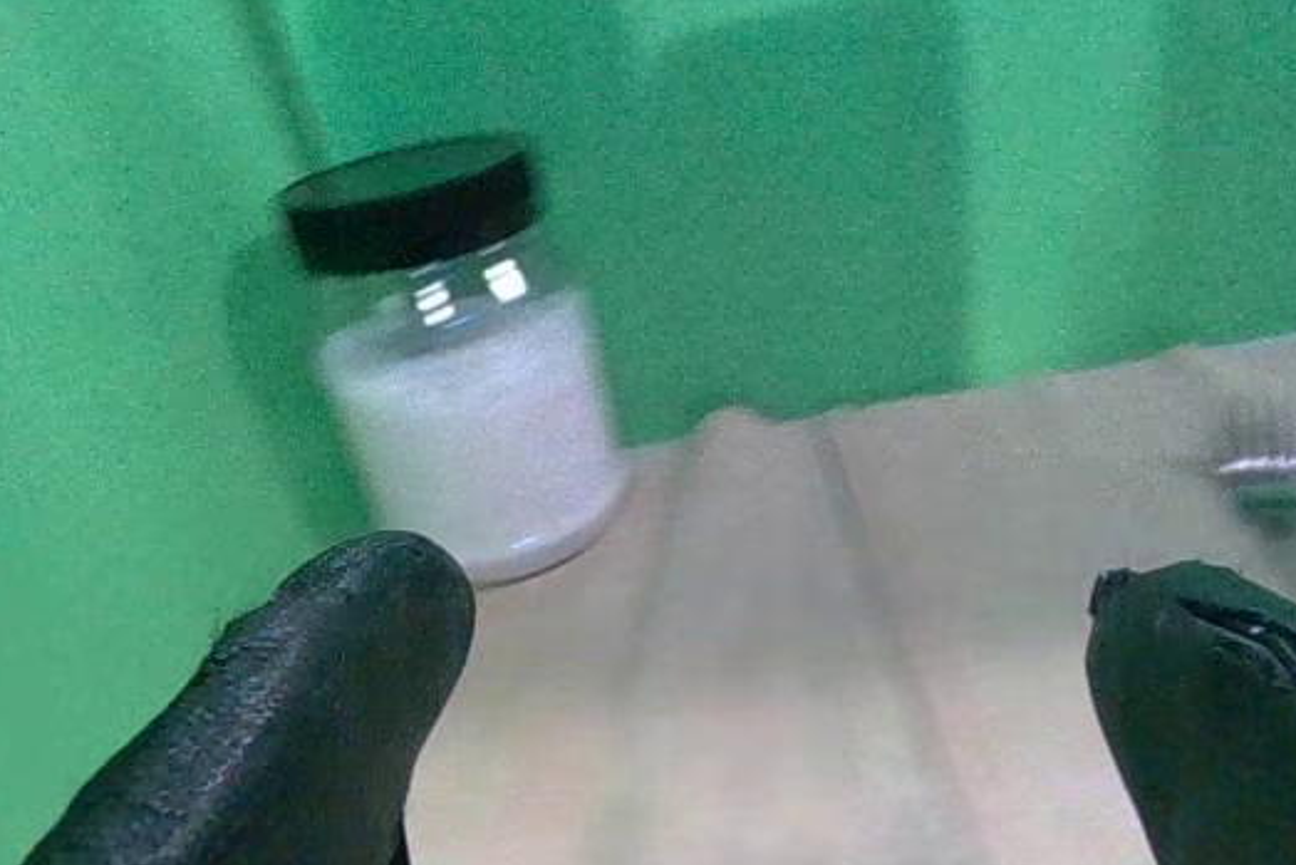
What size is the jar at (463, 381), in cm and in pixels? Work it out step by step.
Real size ≈ 17.3 cm
Edge pixels: (406, 150), (513, 578)
Size in pixels = √((513 - 406)² + (578 - 150)²) = 441 px
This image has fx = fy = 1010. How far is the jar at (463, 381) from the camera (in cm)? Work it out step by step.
Distance from the camera = focal length · real size / size in pixels = 1010 · 17.3 / 441 = 39.6 cm
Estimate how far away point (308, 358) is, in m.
0.42
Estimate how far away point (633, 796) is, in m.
0.31
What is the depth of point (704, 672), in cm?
34.9
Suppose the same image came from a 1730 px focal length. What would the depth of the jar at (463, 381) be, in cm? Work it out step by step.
Distance from the camera = focal length · real size / size in pixels = 1730 · 17.3 / 441 = 67.9 cm
